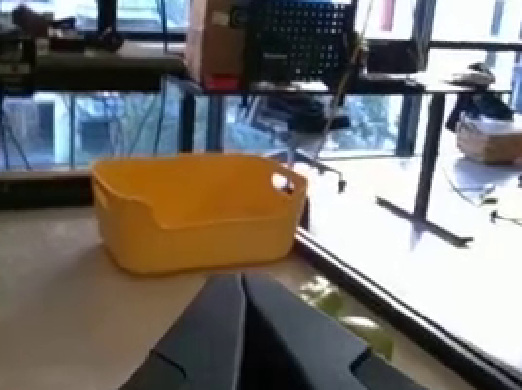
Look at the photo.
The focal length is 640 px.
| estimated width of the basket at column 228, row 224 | 197 mm |
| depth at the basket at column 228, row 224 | 591 mm |
